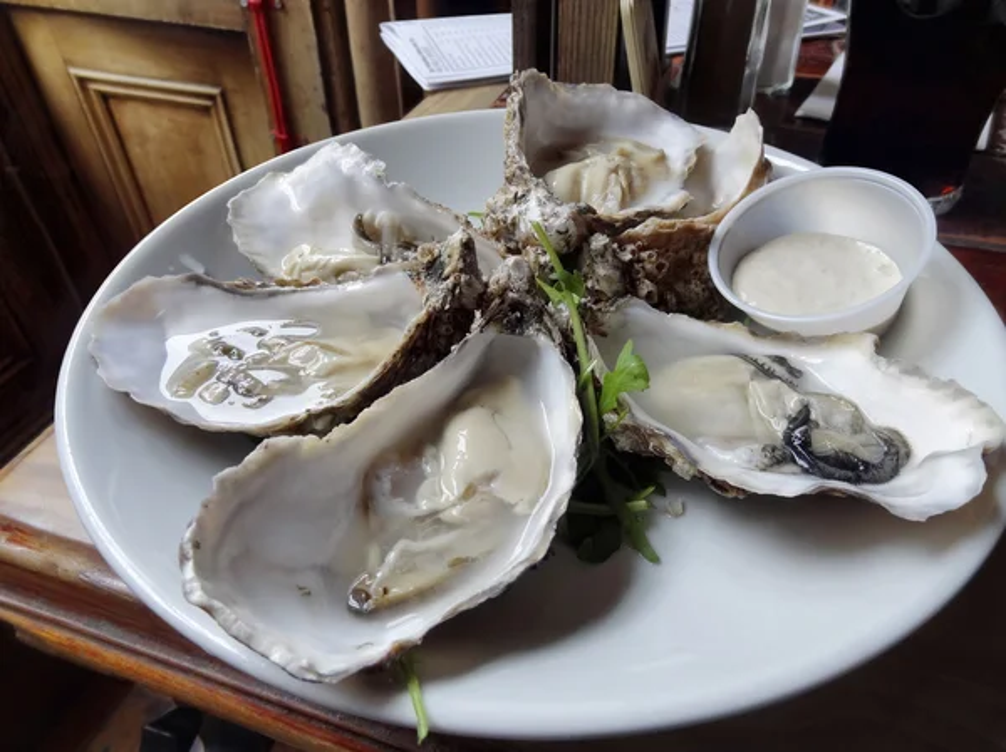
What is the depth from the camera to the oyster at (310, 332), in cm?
21.4
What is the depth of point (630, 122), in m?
0.27
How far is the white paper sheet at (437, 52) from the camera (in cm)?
44.8
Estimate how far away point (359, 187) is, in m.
0.25
